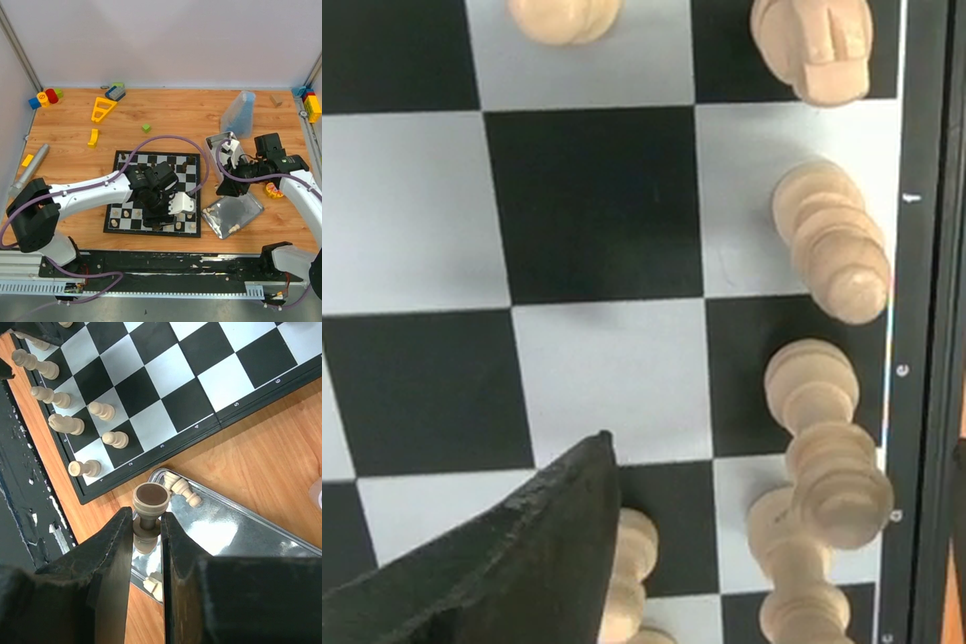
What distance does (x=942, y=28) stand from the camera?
14.8 centimetres

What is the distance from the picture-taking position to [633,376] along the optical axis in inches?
7.01

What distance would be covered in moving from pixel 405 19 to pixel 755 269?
0.071 m

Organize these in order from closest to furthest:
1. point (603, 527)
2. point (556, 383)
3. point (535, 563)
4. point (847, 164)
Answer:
point (535, 563) → point (603, 527) → point (847, 164) → point (556, 383)

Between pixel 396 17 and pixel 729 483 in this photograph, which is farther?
pixel 729 483

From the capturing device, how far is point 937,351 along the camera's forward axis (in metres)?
0.171

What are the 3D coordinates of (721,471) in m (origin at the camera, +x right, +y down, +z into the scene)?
(0.016, 0.031, 0.186)

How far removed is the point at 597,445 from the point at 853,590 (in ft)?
0.296

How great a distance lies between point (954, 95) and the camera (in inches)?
5.95

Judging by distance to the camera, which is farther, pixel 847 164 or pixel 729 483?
pixel 729 483

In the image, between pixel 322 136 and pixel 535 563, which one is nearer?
pixel 535 563

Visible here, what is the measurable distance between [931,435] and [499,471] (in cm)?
8.8

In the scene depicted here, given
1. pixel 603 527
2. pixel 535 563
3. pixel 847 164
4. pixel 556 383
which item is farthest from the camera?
pixel 556 383

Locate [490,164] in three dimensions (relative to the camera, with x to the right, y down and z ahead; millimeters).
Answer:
(-25, -27, 163)

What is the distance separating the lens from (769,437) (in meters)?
0.182

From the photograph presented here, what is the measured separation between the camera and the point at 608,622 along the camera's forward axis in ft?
0.584

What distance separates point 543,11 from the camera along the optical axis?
0.421ft

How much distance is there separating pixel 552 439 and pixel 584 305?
1.18 inches

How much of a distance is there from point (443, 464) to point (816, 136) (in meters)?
0.097

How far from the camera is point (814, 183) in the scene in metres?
0.152

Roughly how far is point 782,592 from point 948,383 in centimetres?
5.3

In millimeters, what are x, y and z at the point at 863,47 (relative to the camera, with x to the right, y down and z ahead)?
(29, -36, 115)

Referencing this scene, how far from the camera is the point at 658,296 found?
17.1cm
